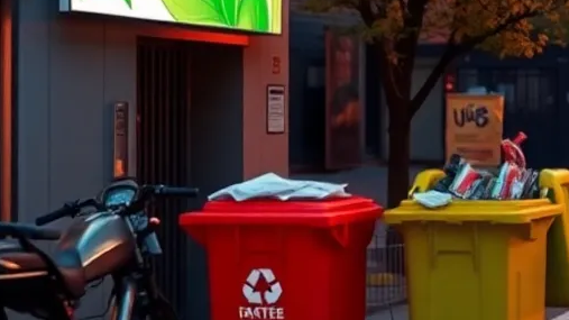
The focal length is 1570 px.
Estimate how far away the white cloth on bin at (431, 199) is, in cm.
814.1
